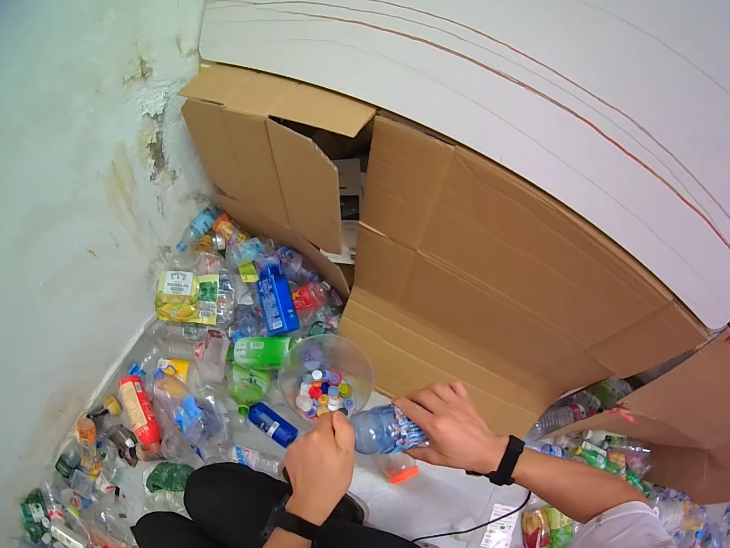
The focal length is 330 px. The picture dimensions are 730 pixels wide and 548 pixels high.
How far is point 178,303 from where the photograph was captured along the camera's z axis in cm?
77.1

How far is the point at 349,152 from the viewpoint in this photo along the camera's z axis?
0.760 metres

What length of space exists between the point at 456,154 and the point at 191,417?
795mm

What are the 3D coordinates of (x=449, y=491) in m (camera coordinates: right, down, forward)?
(0.235, 0.626, 0.759)

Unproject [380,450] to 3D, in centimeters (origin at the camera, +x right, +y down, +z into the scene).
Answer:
(1.7, 23.0, 38.0)

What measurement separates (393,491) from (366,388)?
1.105 ft

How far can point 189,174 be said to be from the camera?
30.25 inches

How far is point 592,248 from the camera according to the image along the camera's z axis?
0.397 meters

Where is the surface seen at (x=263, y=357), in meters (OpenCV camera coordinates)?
(-0.265, 0.212, 0.792)

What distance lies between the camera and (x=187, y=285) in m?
0.782

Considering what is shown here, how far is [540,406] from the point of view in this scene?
2.592 ft

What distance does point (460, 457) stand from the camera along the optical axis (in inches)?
13.23

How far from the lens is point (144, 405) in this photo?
691 millimetres

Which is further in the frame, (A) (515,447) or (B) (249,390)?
(B) (249,390)

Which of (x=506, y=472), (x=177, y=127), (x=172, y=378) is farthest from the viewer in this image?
(x=172, y=378)

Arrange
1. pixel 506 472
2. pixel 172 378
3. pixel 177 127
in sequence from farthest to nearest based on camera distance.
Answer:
1. pixel 172 378
2. pixel 177 127
3. pixel 506 472

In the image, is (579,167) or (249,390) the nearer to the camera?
(579,167)

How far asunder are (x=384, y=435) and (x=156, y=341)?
2.954 ft

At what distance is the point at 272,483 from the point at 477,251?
573 millimetres

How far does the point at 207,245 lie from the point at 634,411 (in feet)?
3.977

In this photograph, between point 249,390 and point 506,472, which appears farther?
point 249,390

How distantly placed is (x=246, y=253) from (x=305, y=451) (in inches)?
24.60

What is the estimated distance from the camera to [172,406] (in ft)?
2.301
